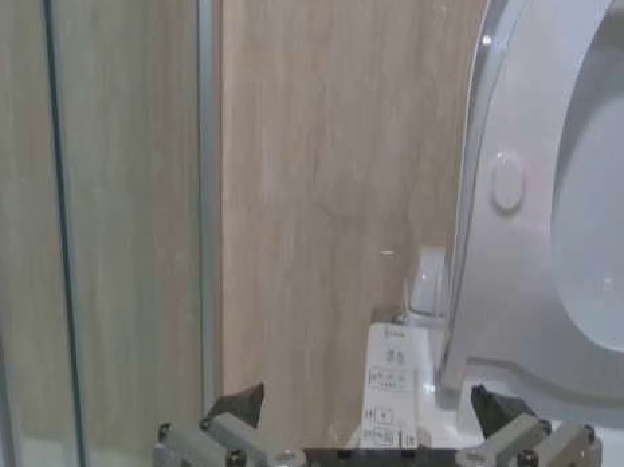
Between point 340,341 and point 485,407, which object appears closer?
point 485,407

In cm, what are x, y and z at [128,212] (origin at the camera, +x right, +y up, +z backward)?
(-26.8, 2.2, -67.1)

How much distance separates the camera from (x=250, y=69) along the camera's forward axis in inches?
33.73

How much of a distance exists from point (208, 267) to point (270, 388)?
0.225 meters

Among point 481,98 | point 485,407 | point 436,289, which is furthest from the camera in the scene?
point 436,289

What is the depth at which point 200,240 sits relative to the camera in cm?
87.9

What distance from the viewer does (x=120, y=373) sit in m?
0.668

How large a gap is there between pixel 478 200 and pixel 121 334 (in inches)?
20.65

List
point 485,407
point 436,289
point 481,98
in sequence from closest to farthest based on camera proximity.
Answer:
point 485,407
point 481,98
point 436,289

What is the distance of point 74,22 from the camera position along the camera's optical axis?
1.725 feet

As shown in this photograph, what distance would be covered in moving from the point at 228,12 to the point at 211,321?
0.445m

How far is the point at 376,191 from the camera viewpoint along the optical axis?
0.840 m

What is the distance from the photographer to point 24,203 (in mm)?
486

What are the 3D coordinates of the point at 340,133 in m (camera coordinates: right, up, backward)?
(0.054, 0.142, -0.839)

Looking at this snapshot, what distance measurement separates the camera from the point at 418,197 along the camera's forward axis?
0.833m

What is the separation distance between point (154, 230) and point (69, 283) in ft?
0.722

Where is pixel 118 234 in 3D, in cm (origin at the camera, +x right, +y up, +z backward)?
(-27.2, -0.2, -64.7)

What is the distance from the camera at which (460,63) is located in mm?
784

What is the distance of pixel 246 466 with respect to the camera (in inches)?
5.47

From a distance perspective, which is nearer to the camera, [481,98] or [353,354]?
[481,98]

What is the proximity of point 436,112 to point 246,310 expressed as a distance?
18.80 inches

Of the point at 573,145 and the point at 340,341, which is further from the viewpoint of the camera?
the point at 340,341

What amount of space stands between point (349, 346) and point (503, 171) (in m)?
0.508
